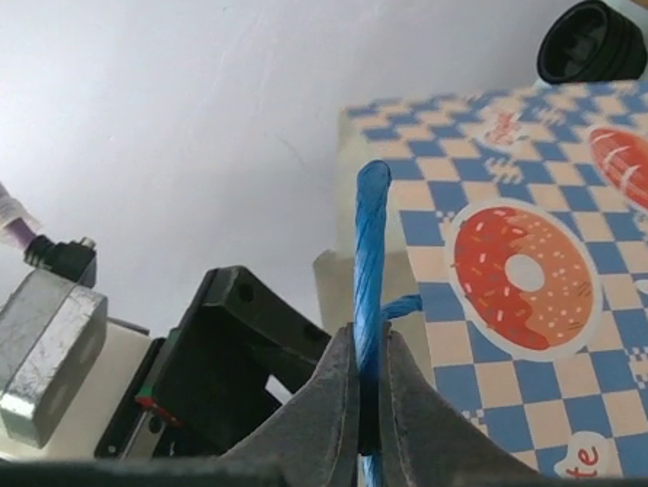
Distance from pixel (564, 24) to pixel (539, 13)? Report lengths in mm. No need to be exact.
159 mm

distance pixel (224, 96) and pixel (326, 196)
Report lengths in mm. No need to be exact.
182 mm

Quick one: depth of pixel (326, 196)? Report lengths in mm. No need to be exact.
832 mm

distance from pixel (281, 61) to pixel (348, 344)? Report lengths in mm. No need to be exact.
655 mm

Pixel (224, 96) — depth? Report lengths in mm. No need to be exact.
745 mm

